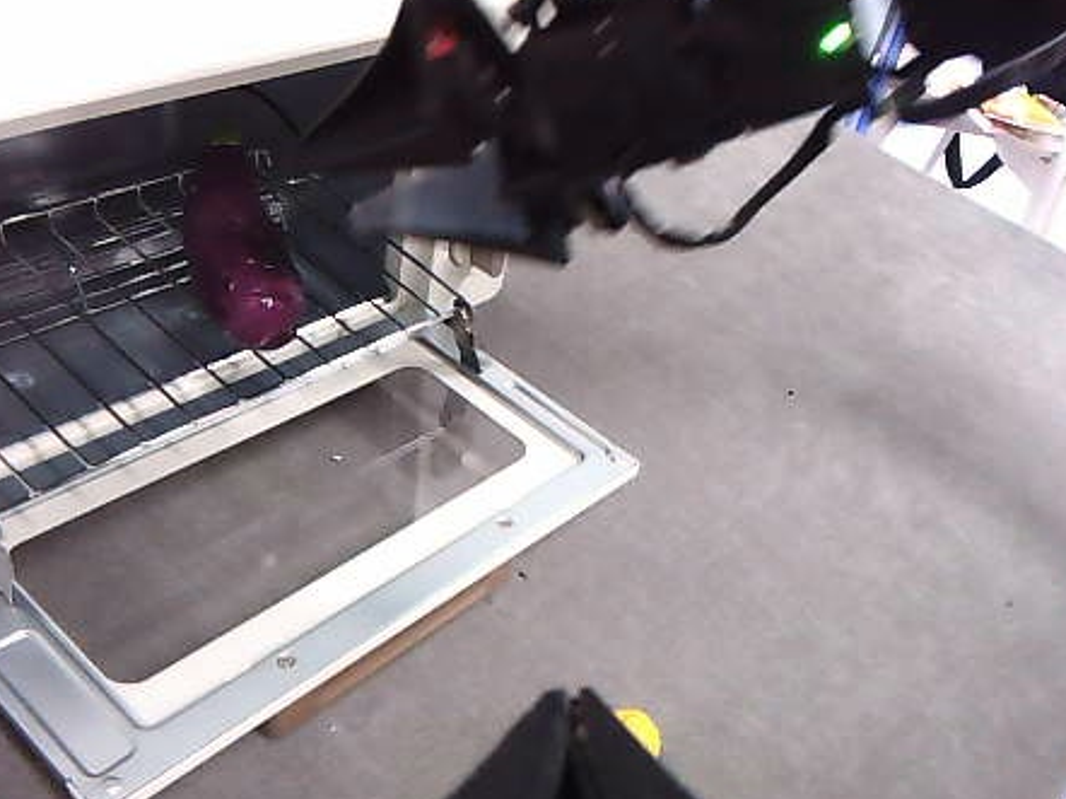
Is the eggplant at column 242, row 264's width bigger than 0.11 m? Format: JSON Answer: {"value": false}
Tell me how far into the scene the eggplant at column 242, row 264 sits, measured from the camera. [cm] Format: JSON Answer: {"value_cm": 52}
